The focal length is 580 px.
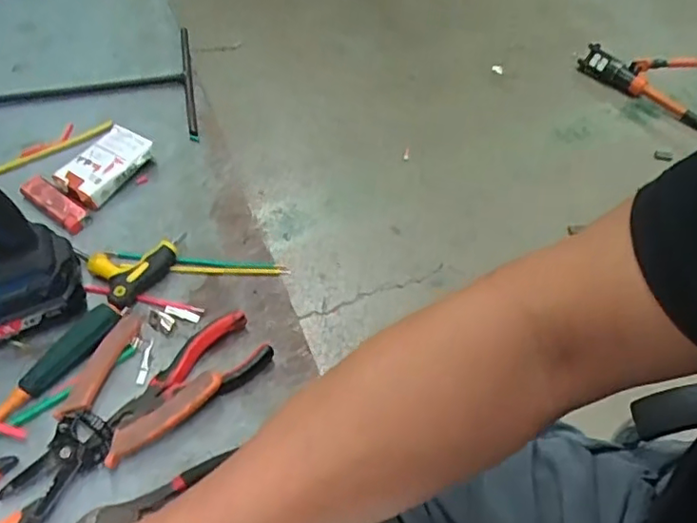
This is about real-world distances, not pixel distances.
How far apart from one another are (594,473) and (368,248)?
83.8 cm

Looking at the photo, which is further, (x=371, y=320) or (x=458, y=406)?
(x=371, y=320)

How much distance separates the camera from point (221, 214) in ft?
1.840

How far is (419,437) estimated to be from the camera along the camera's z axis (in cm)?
27.5

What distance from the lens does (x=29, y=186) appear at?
0.561 metres

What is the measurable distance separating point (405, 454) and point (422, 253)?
3.396 ft

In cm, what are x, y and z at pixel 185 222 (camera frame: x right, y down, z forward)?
(-15.5, -3.8, 55.8)

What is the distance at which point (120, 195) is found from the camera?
566 millimetres

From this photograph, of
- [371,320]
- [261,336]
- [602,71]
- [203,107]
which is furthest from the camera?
[602,71]

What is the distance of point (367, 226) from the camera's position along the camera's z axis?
1.318 meters

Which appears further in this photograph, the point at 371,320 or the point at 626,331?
the point at 371,320

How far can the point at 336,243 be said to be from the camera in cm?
126.0

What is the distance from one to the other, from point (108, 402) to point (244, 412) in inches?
4.13

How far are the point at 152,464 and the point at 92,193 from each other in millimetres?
268

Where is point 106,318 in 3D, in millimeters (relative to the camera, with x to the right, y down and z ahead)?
(-194, 45, 466)

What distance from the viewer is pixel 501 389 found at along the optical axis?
0.939 ft

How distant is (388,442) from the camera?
27.1 cm

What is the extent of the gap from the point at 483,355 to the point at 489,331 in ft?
0.041

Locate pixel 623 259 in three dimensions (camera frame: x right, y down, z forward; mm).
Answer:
(125, -1, 266)

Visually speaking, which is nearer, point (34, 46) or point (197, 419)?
point (197, 419)

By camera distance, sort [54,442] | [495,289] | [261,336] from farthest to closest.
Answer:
[261,336] → [54,442] → [495,289]

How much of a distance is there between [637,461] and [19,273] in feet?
1.712

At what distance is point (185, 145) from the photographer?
24.18 inches
